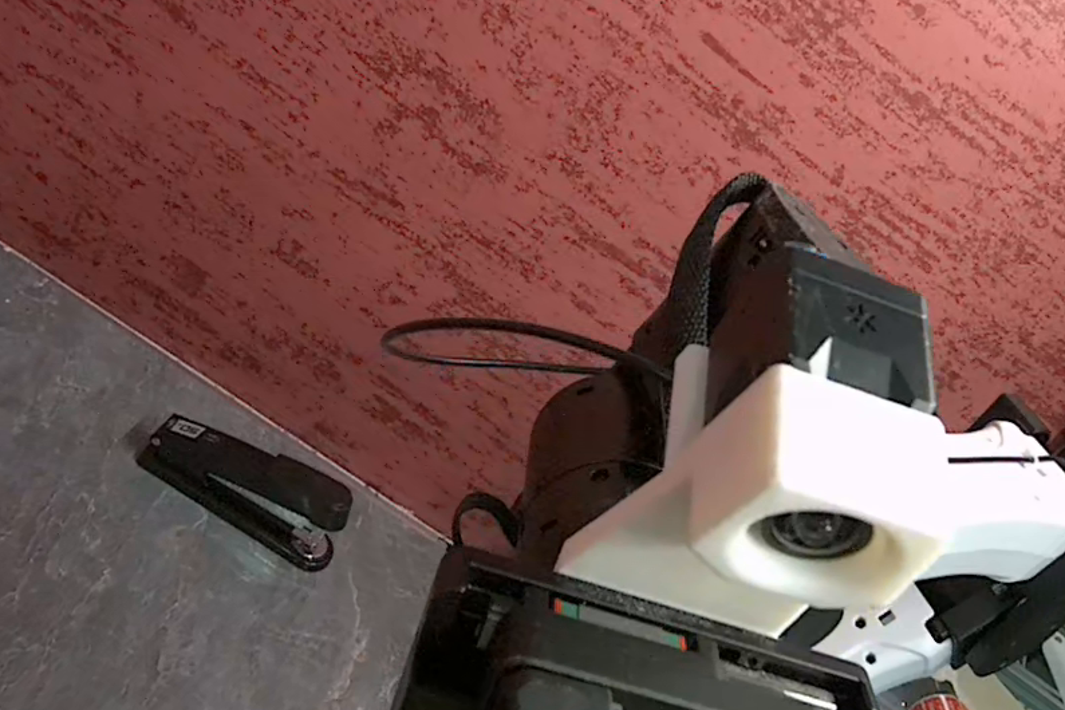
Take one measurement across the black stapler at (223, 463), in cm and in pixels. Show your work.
Actual span ≈ 13.7 cm
Endpoints: (162, 424), (327, 530)
Span in the image = √((327 - 162)² + (530 - 424)²) = 196 px
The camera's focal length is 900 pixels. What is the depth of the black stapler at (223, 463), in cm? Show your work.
Distance from the camera = focal length · actual span / span in the image = 900 · 13.7 / 196 = 62.9 cm
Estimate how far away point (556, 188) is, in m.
0.704
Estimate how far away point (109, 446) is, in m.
0.648
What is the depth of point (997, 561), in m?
0.454
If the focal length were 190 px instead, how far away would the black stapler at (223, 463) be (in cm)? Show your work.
Distance from the camera = focal length · actual span / span in the image = 190 · 13.7 / 196 = 13.3 cm
